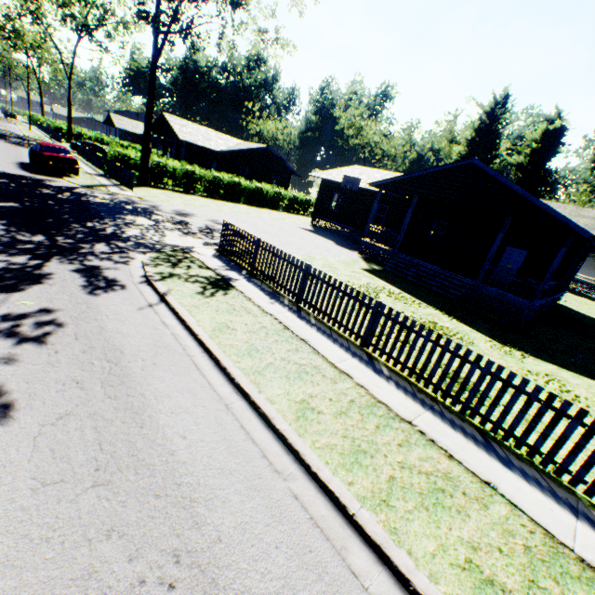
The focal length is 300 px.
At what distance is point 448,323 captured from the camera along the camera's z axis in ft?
36.6

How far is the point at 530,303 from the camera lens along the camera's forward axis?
13.8m

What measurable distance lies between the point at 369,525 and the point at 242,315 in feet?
15.9

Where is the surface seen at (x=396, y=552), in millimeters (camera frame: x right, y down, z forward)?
(1016, 2619, 3053)

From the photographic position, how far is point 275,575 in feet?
8.87

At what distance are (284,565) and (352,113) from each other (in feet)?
234

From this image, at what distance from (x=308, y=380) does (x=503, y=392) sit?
3458mm

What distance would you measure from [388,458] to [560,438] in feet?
9.75

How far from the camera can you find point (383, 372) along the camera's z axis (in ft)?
20.9

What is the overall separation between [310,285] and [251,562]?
644cm

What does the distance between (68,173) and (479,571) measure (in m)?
24.8

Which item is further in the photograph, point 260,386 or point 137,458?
point 260,386

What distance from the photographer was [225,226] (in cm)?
1159

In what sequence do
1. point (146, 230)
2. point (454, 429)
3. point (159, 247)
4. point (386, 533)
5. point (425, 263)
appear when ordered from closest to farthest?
point (386, 533)
point (454, 429)
point (159, 247)
point (146, 230)
point (425, 263)

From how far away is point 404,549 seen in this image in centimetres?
310

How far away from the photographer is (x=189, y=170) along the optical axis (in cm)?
2705

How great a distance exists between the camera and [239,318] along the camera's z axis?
693cm

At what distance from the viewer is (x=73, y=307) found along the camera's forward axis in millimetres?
5793

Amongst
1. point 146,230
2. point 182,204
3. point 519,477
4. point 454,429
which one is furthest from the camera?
point 182,204

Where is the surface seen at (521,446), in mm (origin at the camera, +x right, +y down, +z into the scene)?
(3852, 2571, 5125)

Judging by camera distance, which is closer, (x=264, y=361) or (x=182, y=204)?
(x=264, y=361)

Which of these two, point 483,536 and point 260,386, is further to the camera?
point 260,386

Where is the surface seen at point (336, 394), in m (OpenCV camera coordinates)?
(0.68, 1.71, 5.22)
